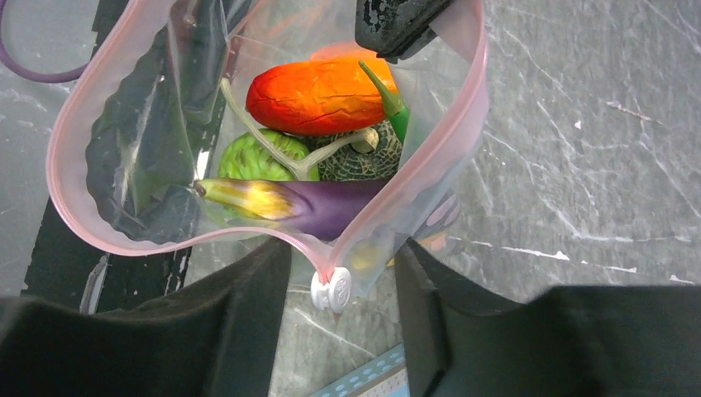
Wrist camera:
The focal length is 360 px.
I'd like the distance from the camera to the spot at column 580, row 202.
461 millimetres

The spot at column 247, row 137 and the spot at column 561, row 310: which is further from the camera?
the spot at column 247, row 137

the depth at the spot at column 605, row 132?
487 millimetres

